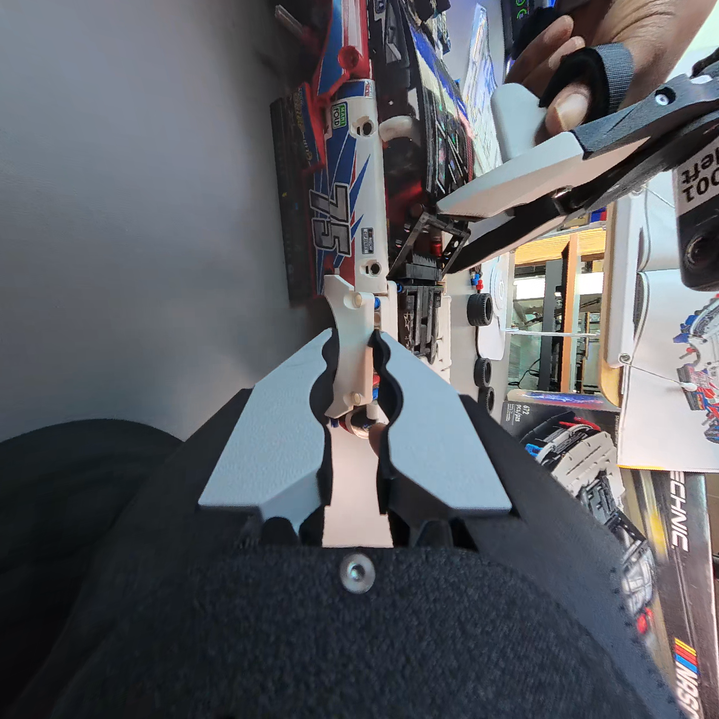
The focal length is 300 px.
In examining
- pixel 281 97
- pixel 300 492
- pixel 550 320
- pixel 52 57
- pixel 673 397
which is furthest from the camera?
pixel 550 320

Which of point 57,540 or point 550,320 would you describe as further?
point 550,320

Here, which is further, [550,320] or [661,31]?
[550,320]

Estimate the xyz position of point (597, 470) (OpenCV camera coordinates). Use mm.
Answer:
(368, 172, 469)

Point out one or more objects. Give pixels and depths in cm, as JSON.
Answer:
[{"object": "open instruction booklet", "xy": [670, 390], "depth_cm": 37.7}, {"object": "white fender panel", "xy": [349, 351], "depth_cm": 14.6}, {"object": "car", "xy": [349, 186], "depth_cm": 14.5}, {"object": "lego box", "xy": [584, 468], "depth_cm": 47.9}]

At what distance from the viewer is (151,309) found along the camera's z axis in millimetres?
115

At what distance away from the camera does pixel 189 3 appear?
0.121m

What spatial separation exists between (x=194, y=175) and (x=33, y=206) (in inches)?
2.15

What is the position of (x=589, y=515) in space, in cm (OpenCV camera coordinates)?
(4.7, 3.2, 6.2)

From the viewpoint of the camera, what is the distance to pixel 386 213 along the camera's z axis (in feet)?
0.495

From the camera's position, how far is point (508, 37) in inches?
18.83

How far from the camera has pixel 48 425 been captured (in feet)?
0.309

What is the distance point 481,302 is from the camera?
39.0 centimetres

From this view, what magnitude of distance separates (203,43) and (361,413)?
177 mm

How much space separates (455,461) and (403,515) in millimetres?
19

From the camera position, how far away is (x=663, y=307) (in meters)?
0.347

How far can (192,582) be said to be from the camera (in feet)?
0.158

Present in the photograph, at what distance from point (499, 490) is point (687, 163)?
0.250 meters
